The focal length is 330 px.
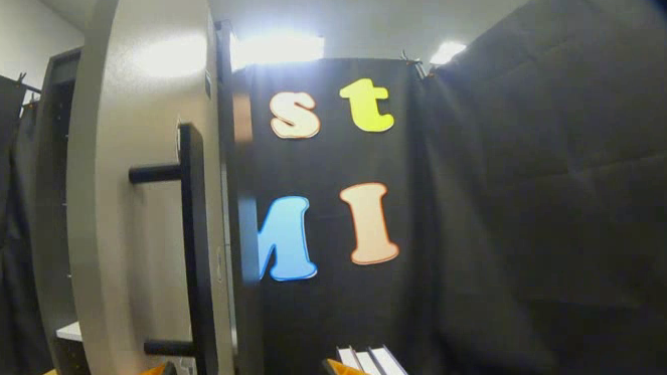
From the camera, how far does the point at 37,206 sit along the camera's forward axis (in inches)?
15.97

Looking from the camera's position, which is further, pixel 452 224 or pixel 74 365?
pixel 452 224

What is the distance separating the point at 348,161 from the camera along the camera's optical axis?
4.102ft

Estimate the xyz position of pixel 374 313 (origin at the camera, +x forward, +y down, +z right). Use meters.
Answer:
(1.092, 0.500, 0.165)

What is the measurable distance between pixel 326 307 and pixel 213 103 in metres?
0.907

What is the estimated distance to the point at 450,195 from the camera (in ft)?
3.844

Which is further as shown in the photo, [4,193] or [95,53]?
[4,193]

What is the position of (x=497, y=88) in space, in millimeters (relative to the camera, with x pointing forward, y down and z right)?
(961, -383, 562)

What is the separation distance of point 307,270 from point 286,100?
0.771 m

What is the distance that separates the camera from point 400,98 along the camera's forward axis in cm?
138.6

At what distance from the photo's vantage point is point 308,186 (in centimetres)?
120.0

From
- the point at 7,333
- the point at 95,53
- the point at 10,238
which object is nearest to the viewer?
the point at 95,53

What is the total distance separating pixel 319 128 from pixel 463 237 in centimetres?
70.6

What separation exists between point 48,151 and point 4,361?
98.1cm

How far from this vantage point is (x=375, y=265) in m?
1.143

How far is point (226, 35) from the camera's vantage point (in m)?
0.492

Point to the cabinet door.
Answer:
(130, 254)

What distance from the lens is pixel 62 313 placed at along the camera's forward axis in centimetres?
41.8
